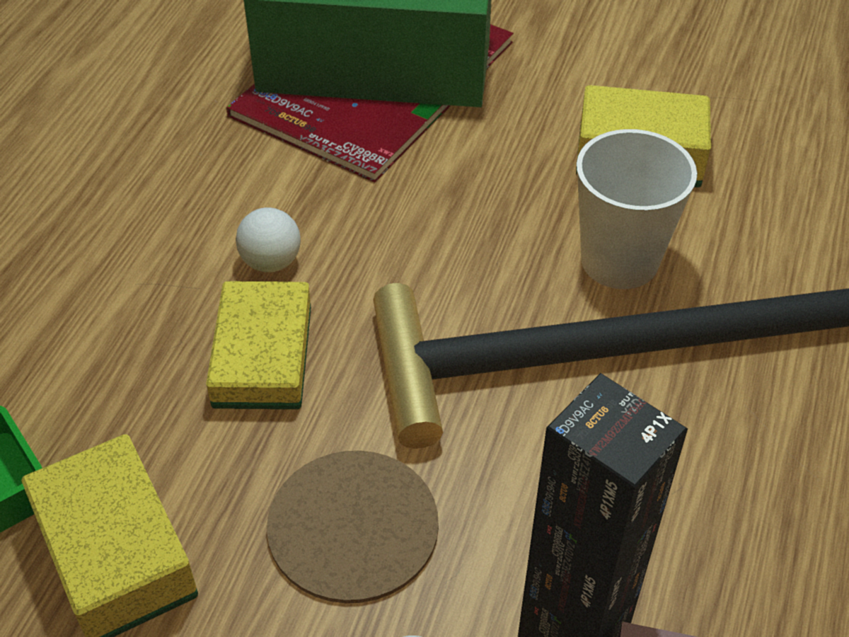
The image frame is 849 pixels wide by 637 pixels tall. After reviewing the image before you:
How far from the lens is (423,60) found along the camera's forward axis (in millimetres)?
869

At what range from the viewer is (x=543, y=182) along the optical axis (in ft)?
2.814

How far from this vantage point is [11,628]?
2.067ft

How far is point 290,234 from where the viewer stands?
0.775m

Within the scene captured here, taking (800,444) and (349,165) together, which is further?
(349,165)

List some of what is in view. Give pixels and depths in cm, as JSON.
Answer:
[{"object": "coaster", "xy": [352, 526], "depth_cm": 66.6}, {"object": "hammer", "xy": [568, 343], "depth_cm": 73.0}]

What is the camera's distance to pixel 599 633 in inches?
22.13

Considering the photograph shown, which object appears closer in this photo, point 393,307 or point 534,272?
point 393,307

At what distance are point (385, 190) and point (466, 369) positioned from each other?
0.184 m

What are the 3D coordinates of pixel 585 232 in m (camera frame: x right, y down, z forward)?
(0.104, -0.056, 0.768)

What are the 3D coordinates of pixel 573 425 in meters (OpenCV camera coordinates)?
(0.061, 0.044, 0.483)

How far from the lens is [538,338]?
0.729 metres

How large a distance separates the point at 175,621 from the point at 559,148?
17.58 inches

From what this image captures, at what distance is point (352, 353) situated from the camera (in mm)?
753

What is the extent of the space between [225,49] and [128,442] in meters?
0.413

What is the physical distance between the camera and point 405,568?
0.649 m

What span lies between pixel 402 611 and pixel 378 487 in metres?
0.077

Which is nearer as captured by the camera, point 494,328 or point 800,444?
point 800,444
